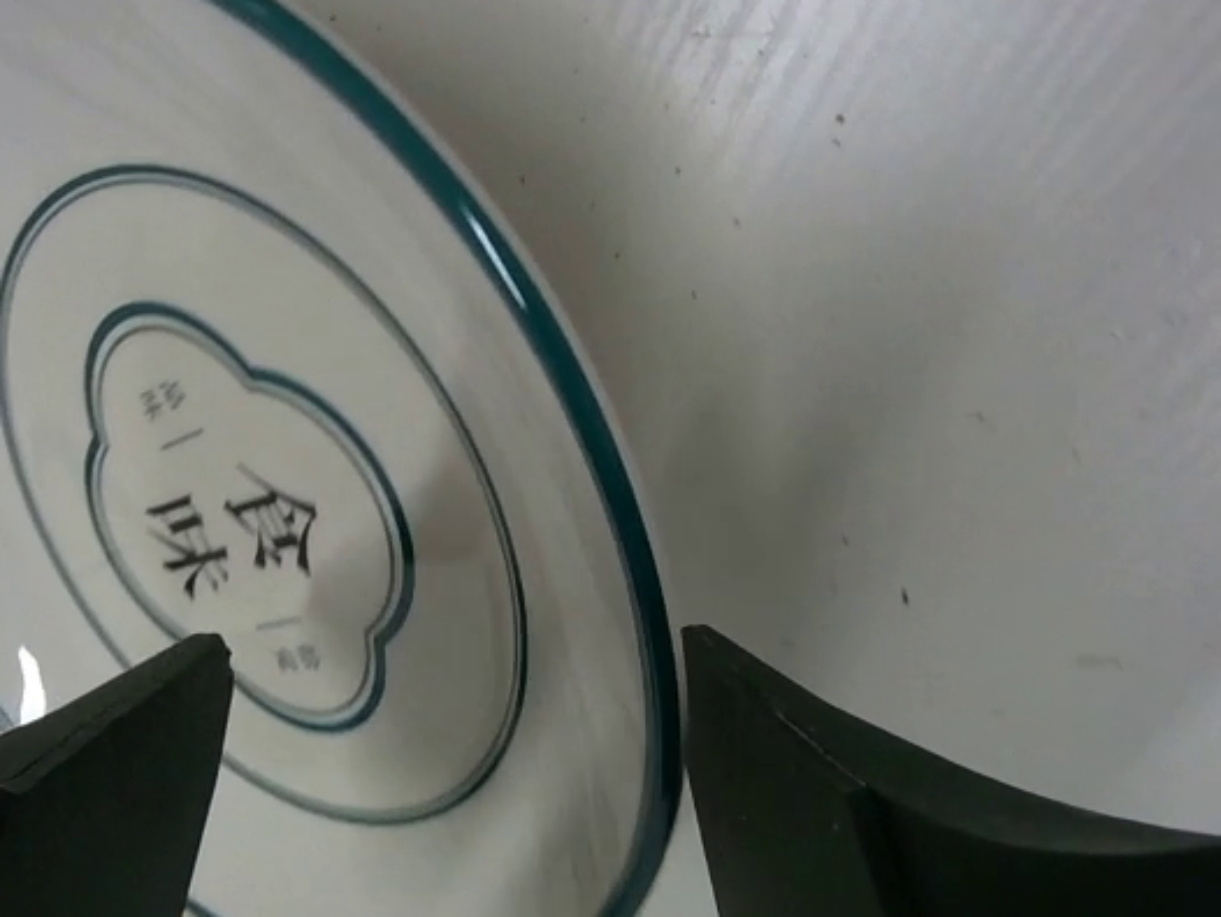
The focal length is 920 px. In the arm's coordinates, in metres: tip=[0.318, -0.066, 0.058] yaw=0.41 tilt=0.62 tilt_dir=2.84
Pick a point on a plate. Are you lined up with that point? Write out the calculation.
Plate: at (156, 342)
Going straight down, the gripper lands at: (533, 562)
Gap right in the picture ≈ -0.064 m
Gap up in the picture ≈ 0.040 m
Picture right, in the arm's axes = (cos(yaw), sin(yaw)) = (cos(0.41), sin(0.41)) = (0.917, 0.399)
Picture up, in the arm's axes = (-sin(yaw), cos(yaw)) = (-0.399, 0.917)
Move = gap right × picture right + gap up × picture up = -0.064 × (0.917, 0.399) + 0.040 × (-0.399, 0.917) = (-0.075, 0.011) m
Goal = tip + move = (0.318, -0.066) + (-0.075, 0.011) = (0.243, -0.055) m
Distance to move = √((-0.075)² + 0.011²) = 0.076 m
Lined up (within 0.02 m)? 0.076 ≥ 0.02, so no
